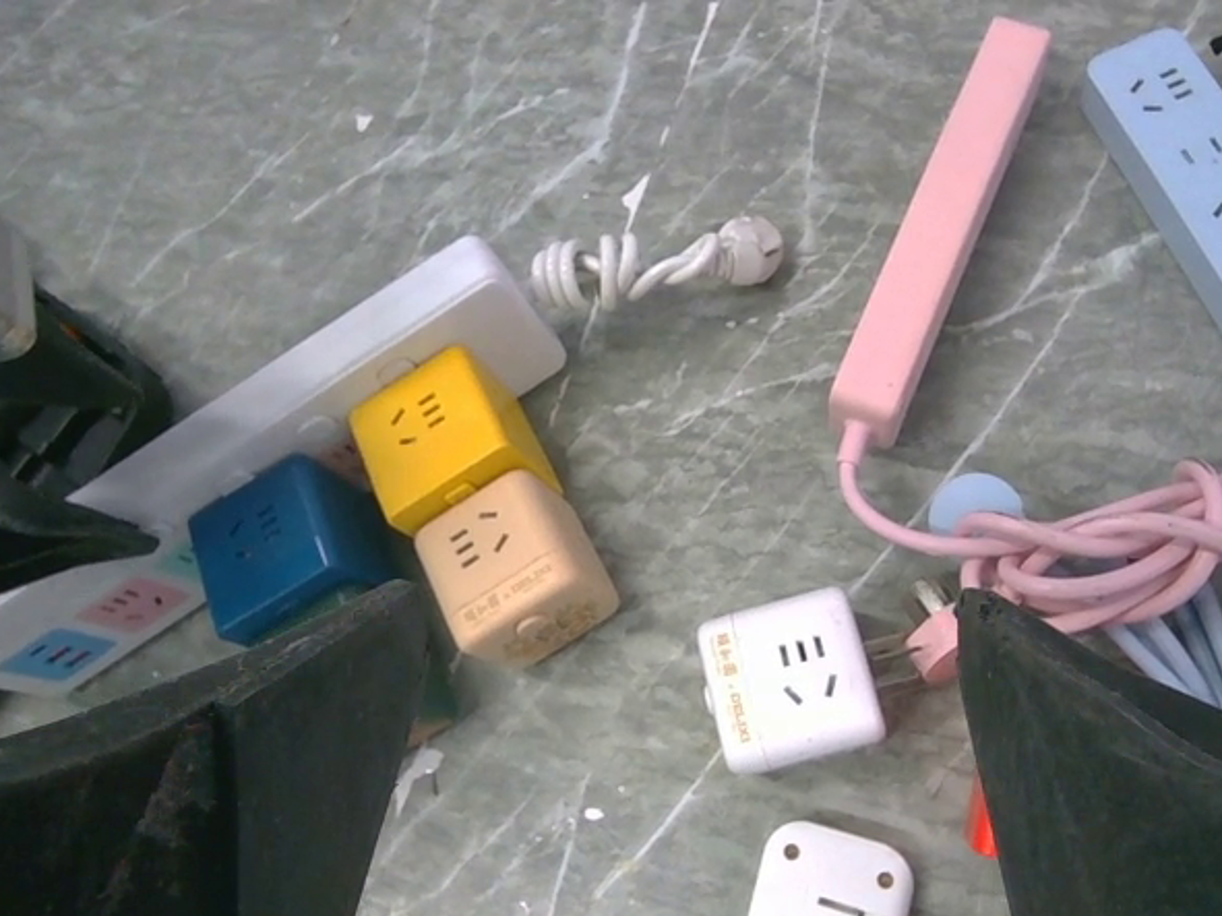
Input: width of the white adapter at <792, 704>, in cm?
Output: about 5.8 cm
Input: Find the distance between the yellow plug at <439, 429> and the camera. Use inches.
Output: about 14.4 in
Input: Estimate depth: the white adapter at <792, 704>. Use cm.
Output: about 31.5 cm
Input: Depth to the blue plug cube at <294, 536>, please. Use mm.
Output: about 365 mm
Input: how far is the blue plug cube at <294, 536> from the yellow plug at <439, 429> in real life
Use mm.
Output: about 74 mm
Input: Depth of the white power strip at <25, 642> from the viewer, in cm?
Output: about 39.1 cm
